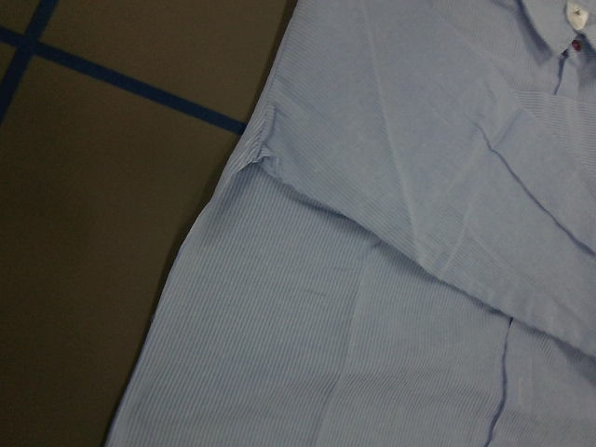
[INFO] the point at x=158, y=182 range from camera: 28 cm.
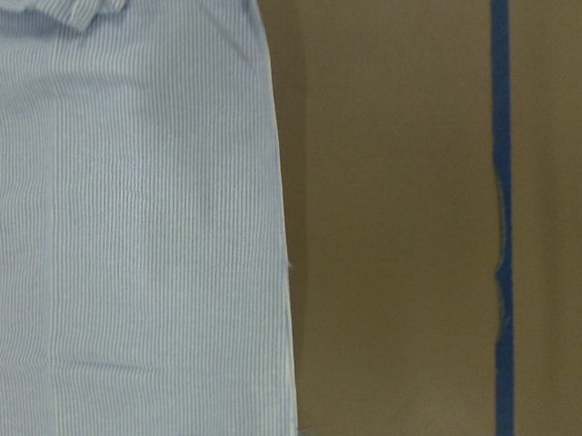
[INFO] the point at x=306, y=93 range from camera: 25 cm.
